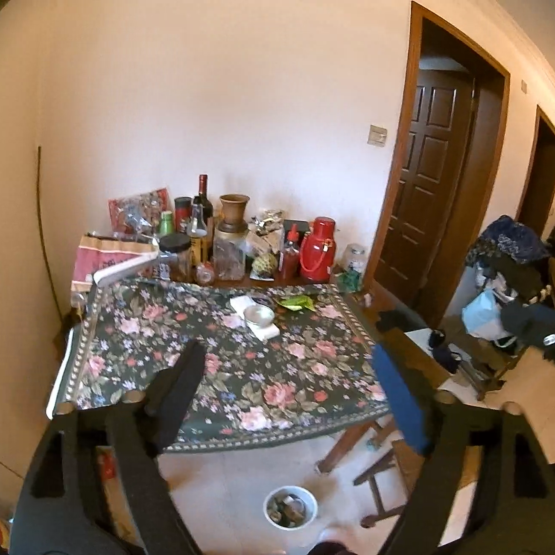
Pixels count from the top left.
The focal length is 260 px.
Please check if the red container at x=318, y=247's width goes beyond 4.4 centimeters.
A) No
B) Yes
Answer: B)
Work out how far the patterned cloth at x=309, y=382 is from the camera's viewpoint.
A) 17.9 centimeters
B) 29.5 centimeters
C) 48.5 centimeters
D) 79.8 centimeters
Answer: C)
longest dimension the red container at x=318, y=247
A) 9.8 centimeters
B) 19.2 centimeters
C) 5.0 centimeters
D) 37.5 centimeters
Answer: B)
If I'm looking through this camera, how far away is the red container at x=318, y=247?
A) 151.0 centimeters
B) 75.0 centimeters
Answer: B)
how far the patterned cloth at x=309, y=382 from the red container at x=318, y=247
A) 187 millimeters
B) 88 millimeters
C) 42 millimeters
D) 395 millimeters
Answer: D)
